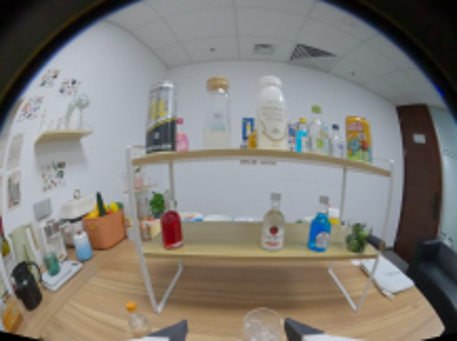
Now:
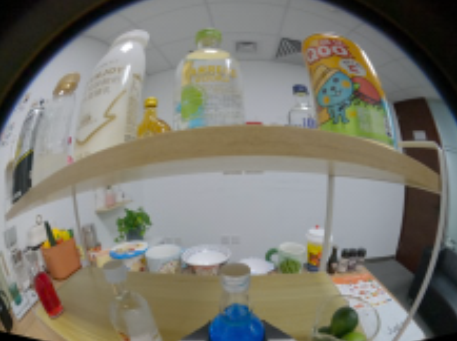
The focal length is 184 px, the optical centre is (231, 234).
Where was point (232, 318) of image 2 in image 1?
[322, 215]
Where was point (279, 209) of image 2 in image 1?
[289, 197]
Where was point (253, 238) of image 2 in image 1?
hidden
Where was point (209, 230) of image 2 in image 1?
[225, 214]
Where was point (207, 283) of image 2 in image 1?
hidden
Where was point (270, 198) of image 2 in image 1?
[281, 187]
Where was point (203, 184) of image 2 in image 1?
[221, 172]
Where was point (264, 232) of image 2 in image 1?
hidden
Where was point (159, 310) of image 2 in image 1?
hidden
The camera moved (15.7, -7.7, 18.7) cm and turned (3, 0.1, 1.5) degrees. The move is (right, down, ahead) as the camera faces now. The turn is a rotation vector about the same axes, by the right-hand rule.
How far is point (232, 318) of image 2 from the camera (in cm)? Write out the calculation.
In image 1: (322, 215)
Lens distortion: too large to triangulate
Depth by eye ~ 11.1 cm
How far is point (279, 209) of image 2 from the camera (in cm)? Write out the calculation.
In image 1: (289, 197)
Lens distortion: small
With the camera's turn undone = (289, 197) rotated by (-3, -0.1, -1.5) degrees = (287, 205)
Shift in x = 287 - 279 = 8 px, too small to triangulate
Depth by eye ~ 189.7 cm
